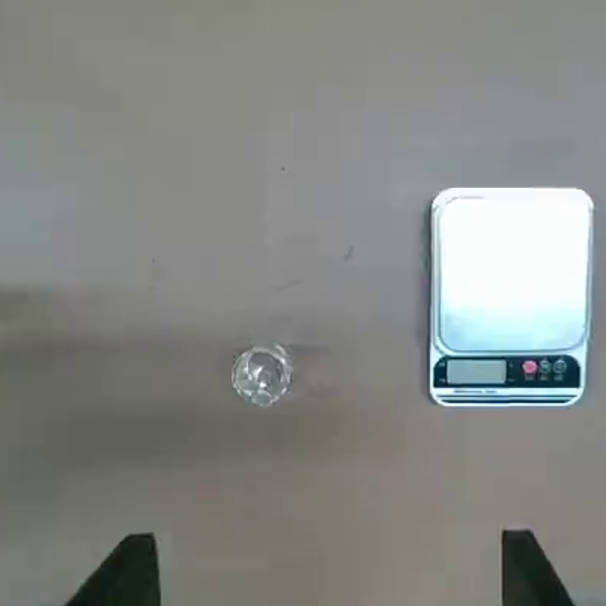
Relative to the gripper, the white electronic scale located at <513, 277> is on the right.
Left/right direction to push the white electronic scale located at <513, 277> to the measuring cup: left.
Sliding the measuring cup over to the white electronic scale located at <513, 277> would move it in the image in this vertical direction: up.
